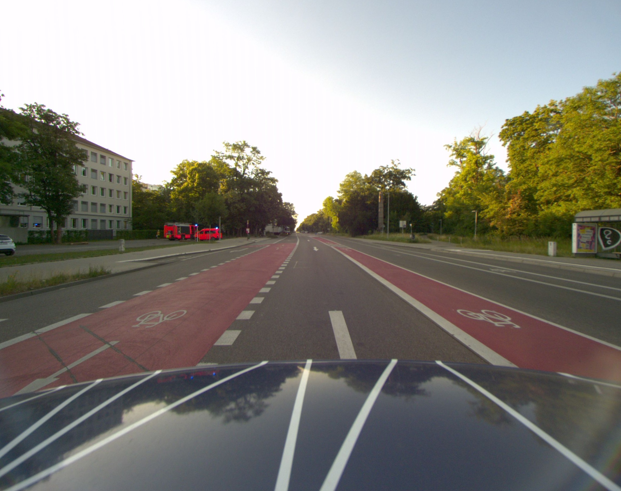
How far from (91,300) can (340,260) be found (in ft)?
34.5

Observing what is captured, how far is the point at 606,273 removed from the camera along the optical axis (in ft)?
33.3

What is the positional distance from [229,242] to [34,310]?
2843 centimetres

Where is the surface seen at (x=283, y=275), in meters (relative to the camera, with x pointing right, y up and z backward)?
(-1.02, -1.13, -9.57)

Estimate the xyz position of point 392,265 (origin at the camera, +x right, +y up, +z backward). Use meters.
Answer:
(4.01, -0.98, -12.41)

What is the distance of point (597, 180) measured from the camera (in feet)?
74.5

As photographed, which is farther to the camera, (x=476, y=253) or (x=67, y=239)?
(x=67, y=239)

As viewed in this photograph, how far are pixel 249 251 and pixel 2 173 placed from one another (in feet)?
51.6

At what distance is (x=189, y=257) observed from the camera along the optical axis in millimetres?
17135

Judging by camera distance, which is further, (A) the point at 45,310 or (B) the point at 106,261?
(B) the point at 106,261

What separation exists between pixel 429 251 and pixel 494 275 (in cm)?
1300

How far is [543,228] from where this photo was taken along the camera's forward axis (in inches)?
984

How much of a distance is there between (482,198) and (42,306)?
38330 mm

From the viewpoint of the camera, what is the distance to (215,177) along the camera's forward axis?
58772 mm

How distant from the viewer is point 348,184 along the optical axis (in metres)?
74.4

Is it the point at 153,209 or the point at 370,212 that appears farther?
the point at 370,212

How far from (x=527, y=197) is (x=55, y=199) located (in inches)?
2263

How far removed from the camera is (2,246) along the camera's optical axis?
51.4 ft

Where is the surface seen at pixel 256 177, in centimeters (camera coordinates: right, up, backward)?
(-1292, 1620, -5918)

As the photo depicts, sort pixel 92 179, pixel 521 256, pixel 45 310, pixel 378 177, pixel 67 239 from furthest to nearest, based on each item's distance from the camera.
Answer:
pixel 378 177, pixel 92 179, pixel 67 239, pixel 521 256, pixel 45 310

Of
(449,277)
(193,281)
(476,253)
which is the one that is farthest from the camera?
(476,253)

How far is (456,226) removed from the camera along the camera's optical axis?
49.5 m

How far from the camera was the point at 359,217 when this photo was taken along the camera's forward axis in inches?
2453
